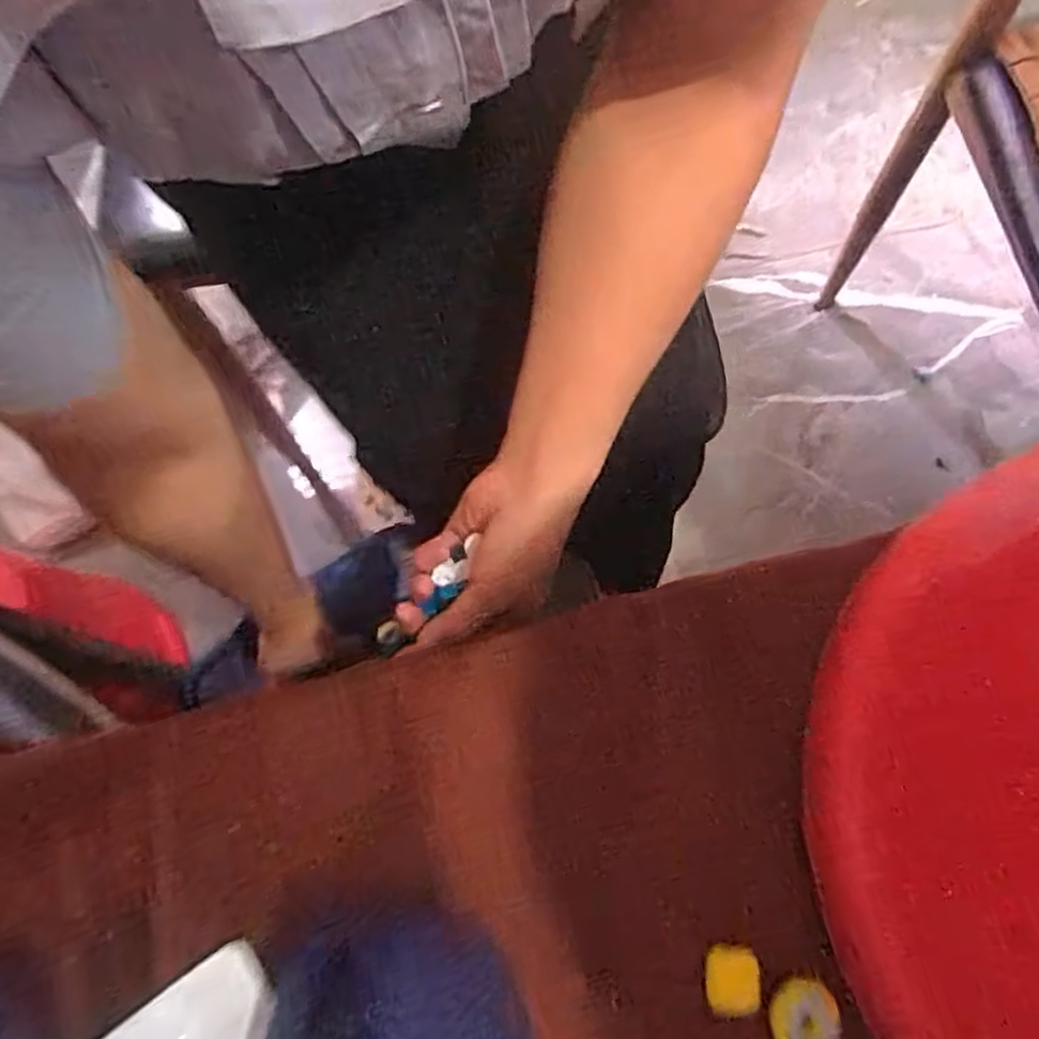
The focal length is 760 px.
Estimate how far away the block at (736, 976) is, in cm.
25.8
